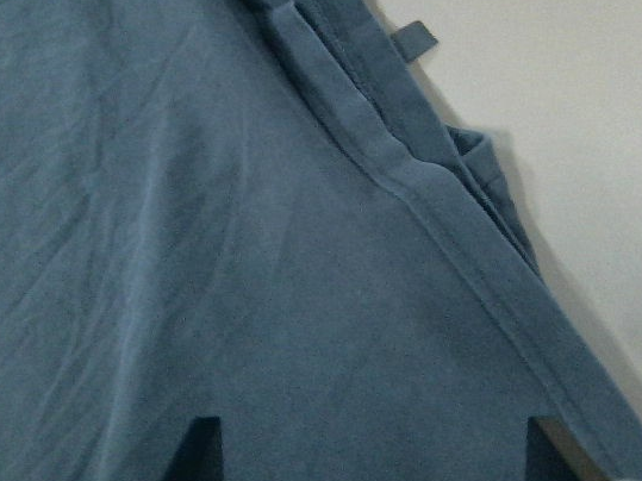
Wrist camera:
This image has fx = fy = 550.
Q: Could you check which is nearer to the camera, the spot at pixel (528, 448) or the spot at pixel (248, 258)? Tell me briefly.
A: Closer: the spot at pixel (528, 448)
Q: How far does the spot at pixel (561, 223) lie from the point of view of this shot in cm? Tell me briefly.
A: Roughly 21.3 cm from the viewpoint.
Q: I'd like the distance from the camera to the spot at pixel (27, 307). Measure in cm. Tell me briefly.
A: Maybe 25.4 cm.
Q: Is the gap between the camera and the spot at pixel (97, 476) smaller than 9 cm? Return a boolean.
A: False
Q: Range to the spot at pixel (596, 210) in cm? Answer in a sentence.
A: That's 20.8 cm.
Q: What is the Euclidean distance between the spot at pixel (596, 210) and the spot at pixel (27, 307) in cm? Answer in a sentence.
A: They're about 24.7 cm apart.
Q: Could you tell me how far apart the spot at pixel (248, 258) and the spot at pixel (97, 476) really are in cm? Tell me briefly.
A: About 10.5 cm apart.
